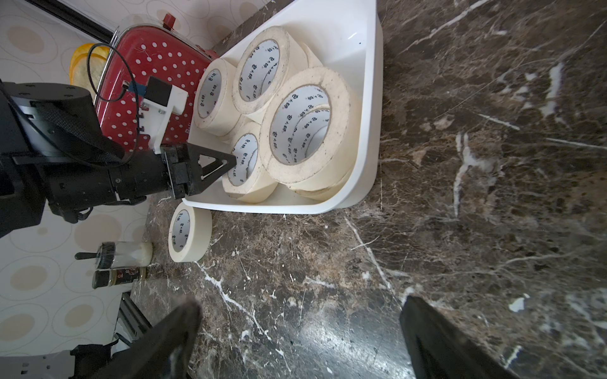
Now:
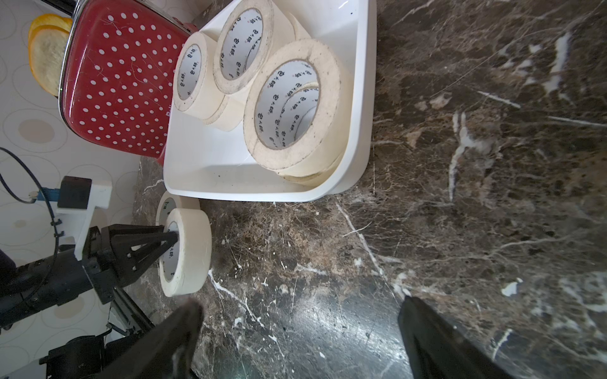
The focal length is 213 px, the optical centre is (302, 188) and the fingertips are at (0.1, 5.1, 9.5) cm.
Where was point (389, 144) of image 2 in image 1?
[396, 162]
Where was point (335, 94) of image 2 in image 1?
[345, 116]
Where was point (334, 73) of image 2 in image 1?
[344, 97]
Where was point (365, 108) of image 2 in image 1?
[372, 128]
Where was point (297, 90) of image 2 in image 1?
[309, 111]
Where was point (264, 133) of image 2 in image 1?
[277, 150]
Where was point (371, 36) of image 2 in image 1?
[378, 63]
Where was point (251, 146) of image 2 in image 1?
[265, 161]
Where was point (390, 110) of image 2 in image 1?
[397, 130]
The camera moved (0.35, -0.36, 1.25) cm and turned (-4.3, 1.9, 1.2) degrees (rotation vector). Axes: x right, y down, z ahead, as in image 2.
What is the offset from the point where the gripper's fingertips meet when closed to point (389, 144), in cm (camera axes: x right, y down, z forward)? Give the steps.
Match in image 1: (396, 162)
Lens distortion: small
Without the rotation = (396, 162) rotated by (4.3, -1.9, -1.2) degrees = (388, 144)
Parallax in x = 388 - 389 = -1 px, too small to triangulate
Depth ≈ 21.3 cm
Right of the camera ≈ 8.7 cm
Down from the camera ≈ -4.1 cm
Offset = (right, down, depth) - fingertips = (8.7, -4.1, 21.3) - (0.1, 5.1, 9.5) = (8.6, -9.2, 11.8) cm
Between the fingers? no
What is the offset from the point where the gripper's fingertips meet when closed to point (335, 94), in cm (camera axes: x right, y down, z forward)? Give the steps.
Match in image 1: (345, 116)
Lens distortion: small
Without the rotation = (345, 116) rotated by (4.3, -1.9, -1.2) degrees = (337, 97)
Parallax in y = 97 - 94 = 3 px, too small to triangulate
Depth ≈ 16.7 cm
Right of the camera ≈ 2.6 cm
Down from the camera ≈ -6.9 cm
Offset = (right, down, depth) - fingertips = (2.6, -6.9, 16.7) - (0.1, 5.1, 9.5) = (2.5, -12.0, 7.2) cm
Between the fingers? no
